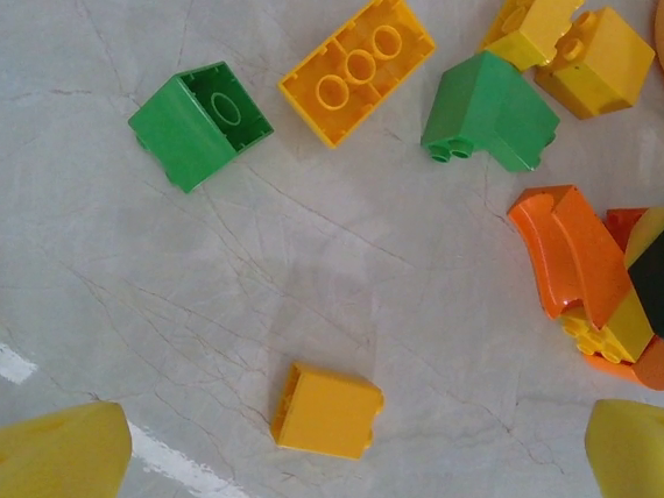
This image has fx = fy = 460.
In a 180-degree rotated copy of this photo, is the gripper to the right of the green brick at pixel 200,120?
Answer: no
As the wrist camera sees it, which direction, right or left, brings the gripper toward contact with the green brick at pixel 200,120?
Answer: left
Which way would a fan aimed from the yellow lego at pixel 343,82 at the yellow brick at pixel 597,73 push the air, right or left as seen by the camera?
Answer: right
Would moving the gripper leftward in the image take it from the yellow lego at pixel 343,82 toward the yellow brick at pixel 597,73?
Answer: no
